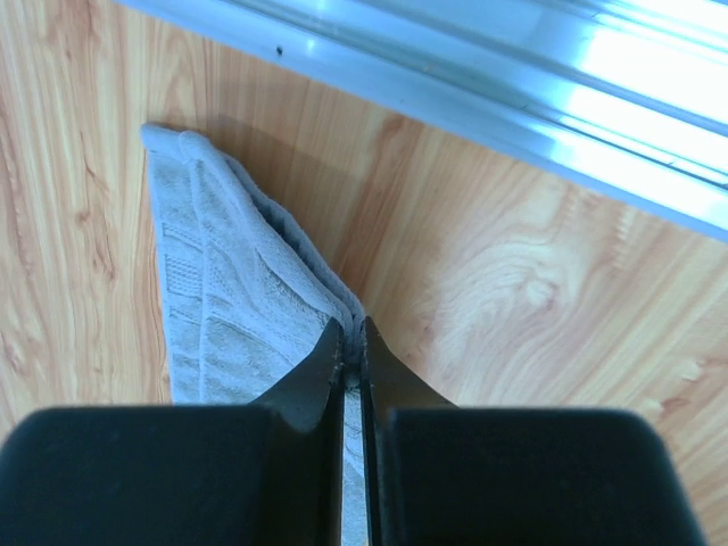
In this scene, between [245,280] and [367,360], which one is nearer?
[367,360]

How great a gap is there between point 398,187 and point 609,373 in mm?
135

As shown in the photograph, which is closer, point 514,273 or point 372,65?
point 372,65

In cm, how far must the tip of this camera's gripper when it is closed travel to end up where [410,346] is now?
10.3

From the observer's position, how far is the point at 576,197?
17.8 cm

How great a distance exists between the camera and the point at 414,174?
19.8 centimetres

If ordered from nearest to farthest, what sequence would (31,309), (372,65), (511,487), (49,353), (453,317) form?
(511,487)
(372,65)
(453,317)
(31,309)
(49,353)

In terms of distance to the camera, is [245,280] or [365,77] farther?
[245,280]

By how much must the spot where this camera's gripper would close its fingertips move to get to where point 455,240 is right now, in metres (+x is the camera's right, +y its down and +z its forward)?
(0.046, -0.034, 0.057)

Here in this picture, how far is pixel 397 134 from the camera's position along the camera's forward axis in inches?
7.55

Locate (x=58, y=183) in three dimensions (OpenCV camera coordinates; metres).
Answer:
(-0.197, -0.057, 0.285)

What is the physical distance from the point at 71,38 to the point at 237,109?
0.337 feet

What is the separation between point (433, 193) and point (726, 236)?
11.3 cm

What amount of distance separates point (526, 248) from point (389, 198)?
0.215 feet

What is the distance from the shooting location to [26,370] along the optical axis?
17.16 inches

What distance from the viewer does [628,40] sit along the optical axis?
14.6 centimetres

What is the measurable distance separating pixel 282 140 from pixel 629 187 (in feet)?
0.496

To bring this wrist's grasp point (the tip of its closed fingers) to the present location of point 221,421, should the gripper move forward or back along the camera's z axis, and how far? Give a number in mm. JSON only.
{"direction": "back", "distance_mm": 115}

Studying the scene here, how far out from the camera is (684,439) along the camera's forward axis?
213mm

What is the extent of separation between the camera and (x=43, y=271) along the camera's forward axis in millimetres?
341

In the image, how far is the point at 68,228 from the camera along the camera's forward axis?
0.995ft

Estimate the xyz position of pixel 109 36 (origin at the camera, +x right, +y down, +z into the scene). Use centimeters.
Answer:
(-12.6, -11.8, 22.0)

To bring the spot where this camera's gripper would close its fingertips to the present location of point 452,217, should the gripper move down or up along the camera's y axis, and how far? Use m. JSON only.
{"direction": "up", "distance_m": 0.045}

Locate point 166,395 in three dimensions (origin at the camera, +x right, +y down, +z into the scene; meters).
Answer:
(-0.160, 0.103, 0.363)

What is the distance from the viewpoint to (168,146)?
0.749 ft

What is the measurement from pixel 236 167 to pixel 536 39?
141 millimetres

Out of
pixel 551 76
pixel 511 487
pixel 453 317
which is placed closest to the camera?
pixel 511 487
